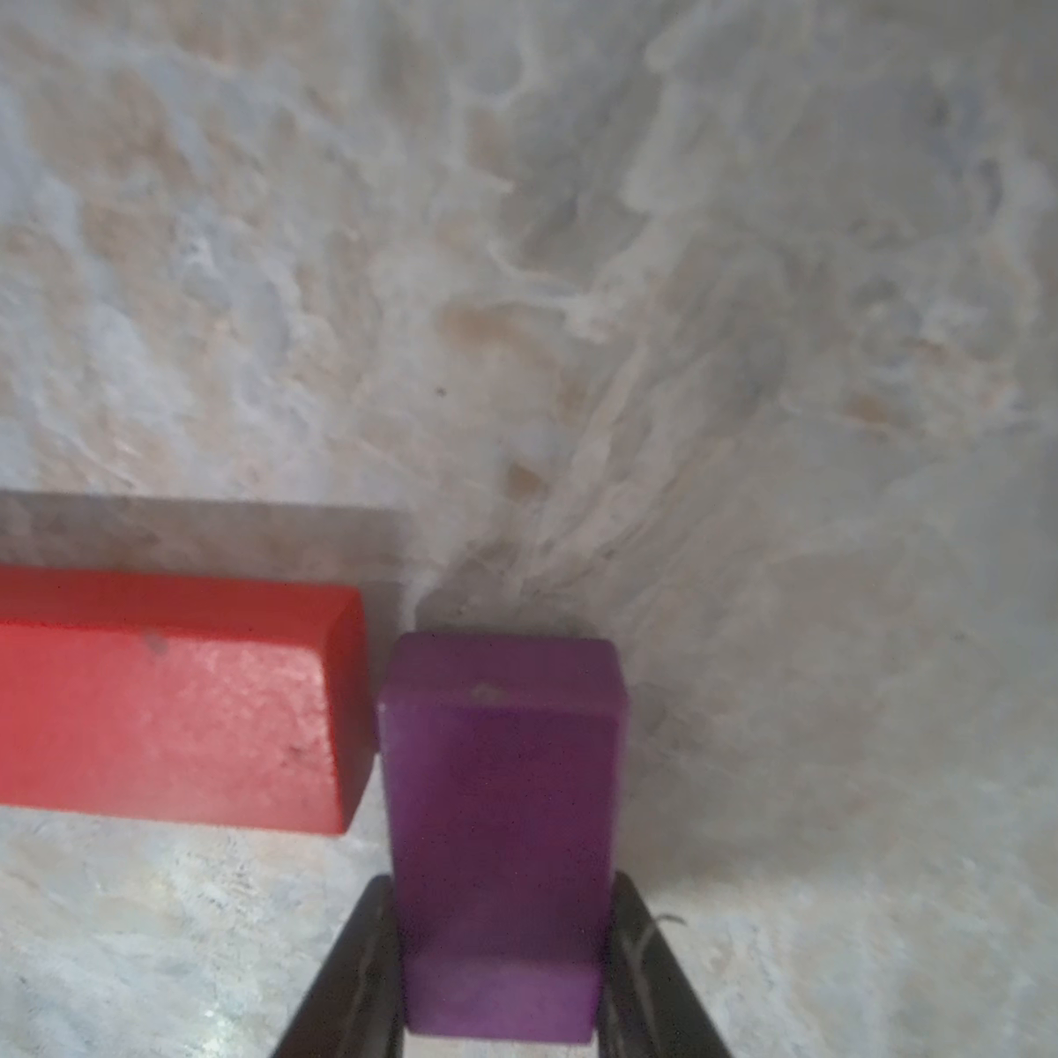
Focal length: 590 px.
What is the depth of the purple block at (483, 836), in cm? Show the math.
Real span ≈ 2.8 cm
Edge pixels: (391, 832), (611, 842)
Apparent span = √((611 − 391)² + (842 − 832)²) = 220 px
Distance = focal length × real span ÷ apparent span = 590 × 2.8 ÷ 220 = 7.5 cm
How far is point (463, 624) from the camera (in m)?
0.086
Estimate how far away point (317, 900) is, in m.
0.109
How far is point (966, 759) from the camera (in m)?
0.085
